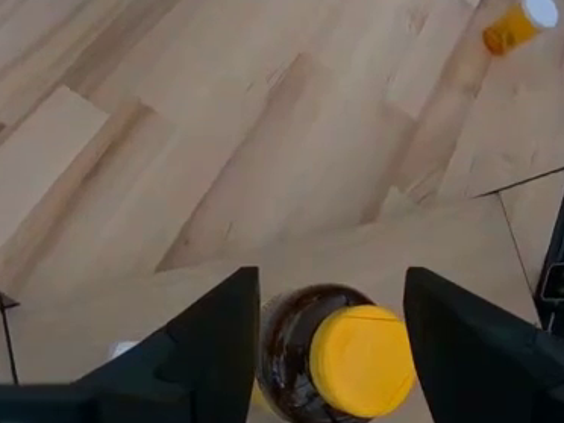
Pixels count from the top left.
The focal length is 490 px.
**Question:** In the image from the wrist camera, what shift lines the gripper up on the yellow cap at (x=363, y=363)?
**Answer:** About 0.8 in to the right and 3.0 in down.

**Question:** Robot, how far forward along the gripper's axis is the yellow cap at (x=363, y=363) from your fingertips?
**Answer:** Something like 3.0 in.

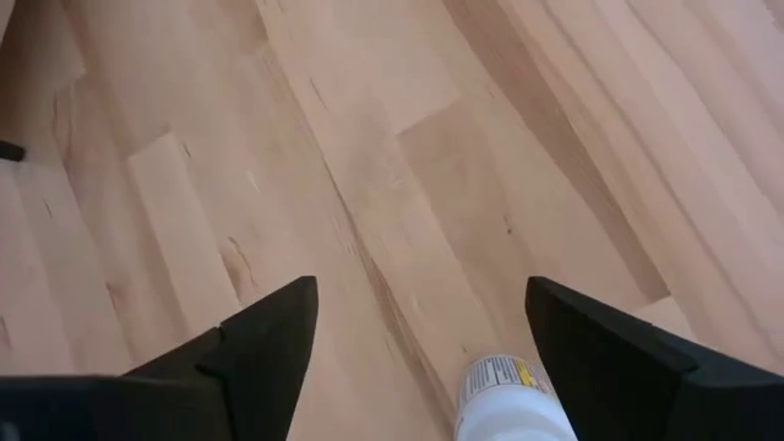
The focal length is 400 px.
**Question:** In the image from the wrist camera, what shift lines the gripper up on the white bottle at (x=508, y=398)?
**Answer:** About 1.5 in to the right and 2.7 in down.

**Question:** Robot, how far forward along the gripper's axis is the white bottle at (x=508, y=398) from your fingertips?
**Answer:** Something like 1.2 in.

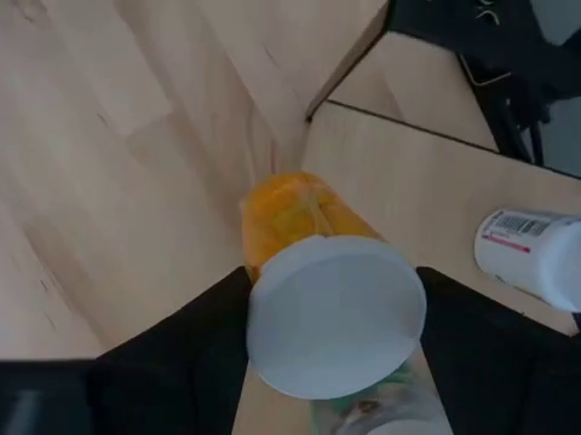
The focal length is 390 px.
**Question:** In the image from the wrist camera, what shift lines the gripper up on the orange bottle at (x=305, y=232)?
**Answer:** About 0.4 in to the left and 0.7 in up.

